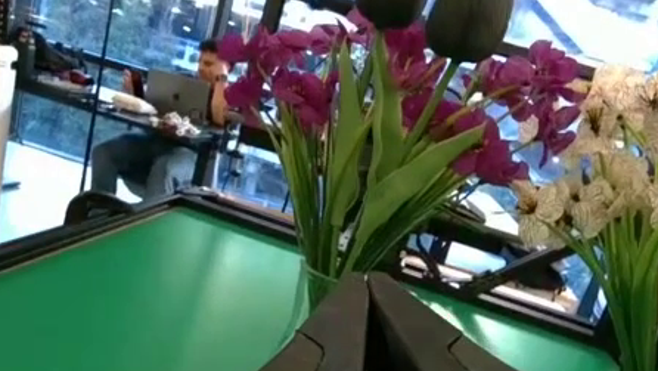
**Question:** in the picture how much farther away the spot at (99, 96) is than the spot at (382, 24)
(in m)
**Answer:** 2.21

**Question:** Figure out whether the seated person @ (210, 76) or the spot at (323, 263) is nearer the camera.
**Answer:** spot at (323, 263)

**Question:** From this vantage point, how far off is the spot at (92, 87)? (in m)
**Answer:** 2.55

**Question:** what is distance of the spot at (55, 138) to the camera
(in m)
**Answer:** 3.66

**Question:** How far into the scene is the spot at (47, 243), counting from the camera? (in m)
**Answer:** 0.55

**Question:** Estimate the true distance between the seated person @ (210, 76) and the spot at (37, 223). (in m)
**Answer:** 1.38

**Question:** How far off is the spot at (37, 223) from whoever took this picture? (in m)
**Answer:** 2.80

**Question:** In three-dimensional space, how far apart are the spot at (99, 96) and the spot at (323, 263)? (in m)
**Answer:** 2.50

